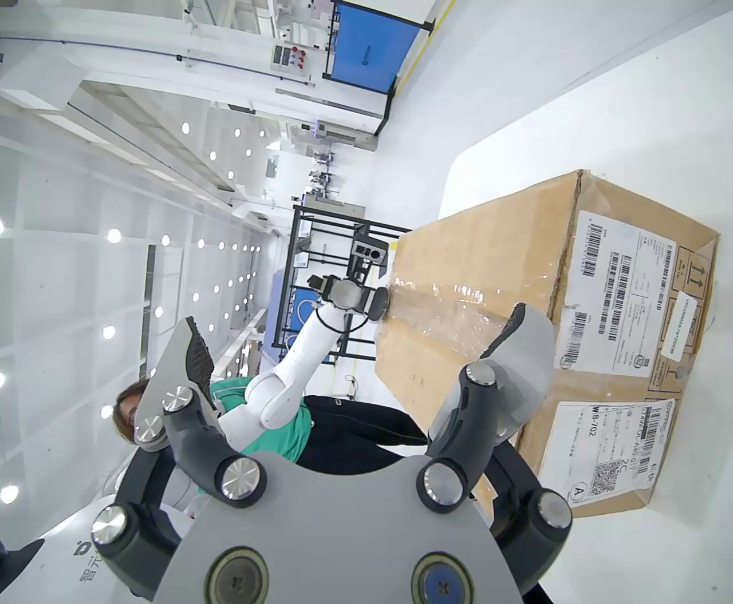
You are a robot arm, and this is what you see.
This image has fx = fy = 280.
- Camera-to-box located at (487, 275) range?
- 0.23 metres.
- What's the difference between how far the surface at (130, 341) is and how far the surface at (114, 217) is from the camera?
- 0.59 metres.
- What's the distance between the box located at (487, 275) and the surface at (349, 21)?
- 3.97 metres.
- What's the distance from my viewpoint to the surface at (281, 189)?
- 5.56 metres.
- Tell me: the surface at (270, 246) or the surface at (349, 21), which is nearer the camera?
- The surface at (349, 21).
